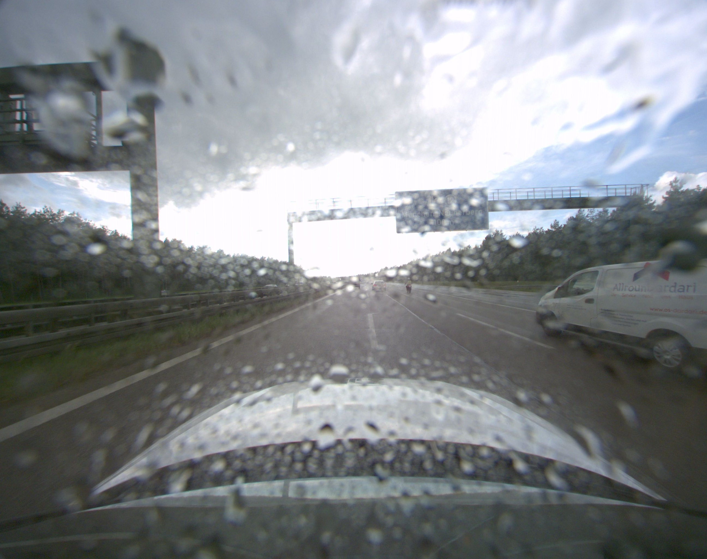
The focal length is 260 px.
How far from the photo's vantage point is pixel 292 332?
7958mm

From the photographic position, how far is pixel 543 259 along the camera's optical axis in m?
44.3

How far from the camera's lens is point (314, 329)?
8.44 m

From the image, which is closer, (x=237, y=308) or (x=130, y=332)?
(x=130, y=332)

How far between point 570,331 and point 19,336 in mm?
10145

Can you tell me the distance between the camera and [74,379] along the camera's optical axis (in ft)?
13.6

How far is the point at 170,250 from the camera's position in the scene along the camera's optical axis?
6933 cm

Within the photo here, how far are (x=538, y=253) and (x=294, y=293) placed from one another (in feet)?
136

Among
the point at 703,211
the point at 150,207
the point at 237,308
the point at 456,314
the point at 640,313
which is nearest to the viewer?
the point at 640,313

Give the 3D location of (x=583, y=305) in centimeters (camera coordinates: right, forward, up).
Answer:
(504, 592, -60)

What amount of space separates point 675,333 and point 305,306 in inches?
586

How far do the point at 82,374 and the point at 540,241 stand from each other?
180ft

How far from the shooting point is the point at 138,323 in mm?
5902

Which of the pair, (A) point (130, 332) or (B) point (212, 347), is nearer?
(A) point (130, 332)

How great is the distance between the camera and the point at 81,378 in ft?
13.9

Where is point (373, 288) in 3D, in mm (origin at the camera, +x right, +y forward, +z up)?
(1955, 34160, -1373)

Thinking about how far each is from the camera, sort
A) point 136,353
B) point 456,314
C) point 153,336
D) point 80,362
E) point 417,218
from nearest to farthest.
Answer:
point 80,362
point 136,353
point 153,336
point 456,314
point 417,218

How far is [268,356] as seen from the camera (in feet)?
18.4

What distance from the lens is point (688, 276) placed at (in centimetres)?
405

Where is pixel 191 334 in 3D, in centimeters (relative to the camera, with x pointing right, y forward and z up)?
(-442, 702, -148)

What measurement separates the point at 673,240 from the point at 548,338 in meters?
28.3

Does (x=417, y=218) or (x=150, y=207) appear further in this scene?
(x=417, y=218)

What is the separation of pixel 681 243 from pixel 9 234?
241ft
